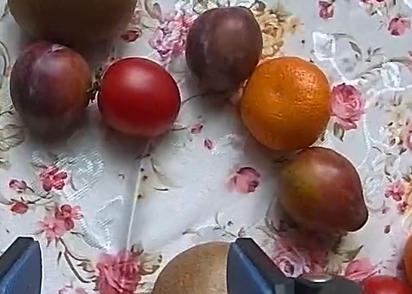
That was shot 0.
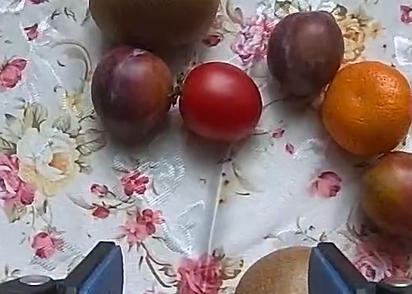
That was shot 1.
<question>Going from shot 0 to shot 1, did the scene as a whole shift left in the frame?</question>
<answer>no</answer>
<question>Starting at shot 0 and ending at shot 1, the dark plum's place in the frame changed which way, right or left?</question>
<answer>right</answer>
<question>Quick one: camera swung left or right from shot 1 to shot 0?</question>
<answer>right</answer>
